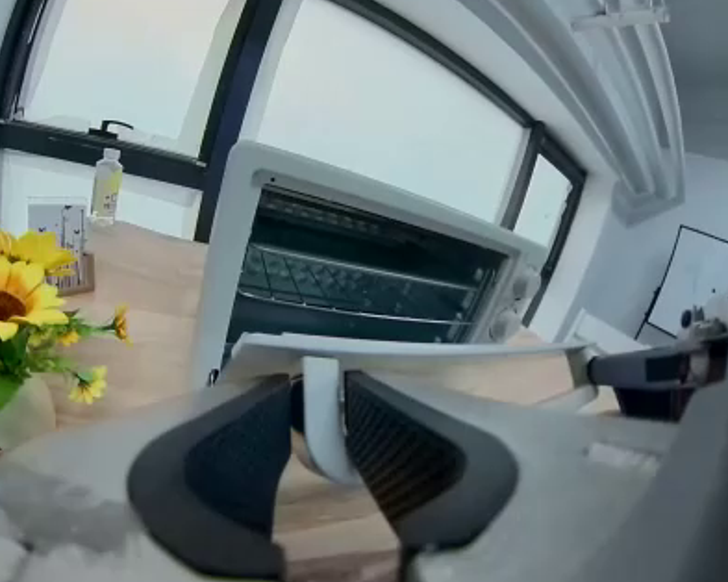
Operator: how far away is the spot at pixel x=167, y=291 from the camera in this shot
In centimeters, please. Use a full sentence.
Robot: From the lens, the spot at pixel x=167, y=291 is about 41.3 centimeters away.
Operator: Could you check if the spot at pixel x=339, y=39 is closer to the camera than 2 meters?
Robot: Yep.
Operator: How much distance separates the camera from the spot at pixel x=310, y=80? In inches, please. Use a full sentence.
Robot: From the lens, the spot at pixel x=310, y=80 is about 33.5 inches away.
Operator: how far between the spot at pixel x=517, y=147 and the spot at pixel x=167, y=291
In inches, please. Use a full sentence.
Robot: As the crow flies, the spot at pixel x=517, y=147 to the spot at pixel x=167, y=291 is 75.5 inches.
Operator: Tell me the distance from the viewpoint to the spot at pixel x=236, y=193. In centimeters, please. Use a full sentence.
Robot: Relative to the camera, the spot at pixel x=236, y=193 sits at a depth of 17.7 centimeters.
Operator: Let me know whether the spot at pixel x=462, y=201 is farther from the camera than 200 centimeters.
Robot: Nope.
